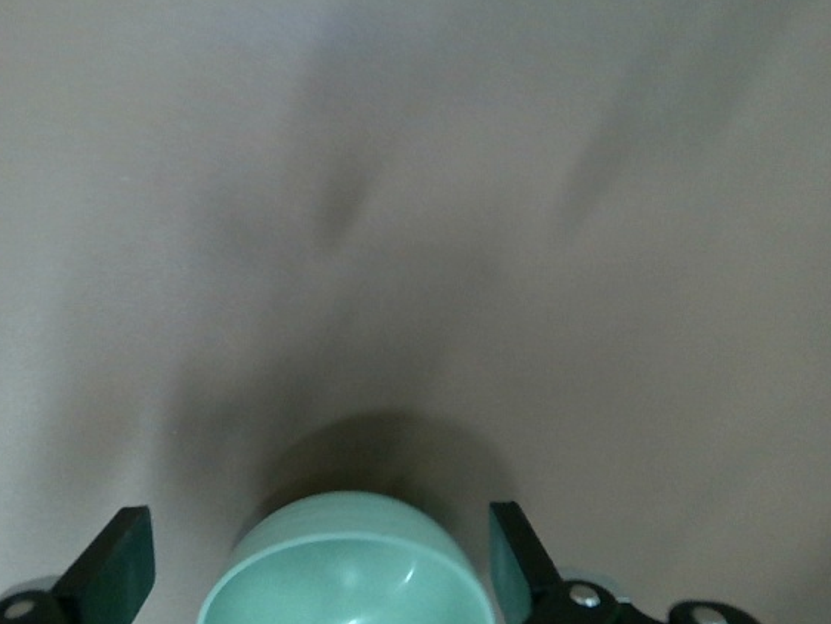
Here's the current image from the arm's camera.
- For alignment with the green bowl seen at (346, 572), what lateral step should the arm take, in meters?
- right: 0.004m
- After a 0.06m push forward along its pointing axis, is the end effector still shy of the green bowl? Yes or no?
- yes
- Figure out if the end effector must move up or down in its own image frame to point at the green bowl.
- down
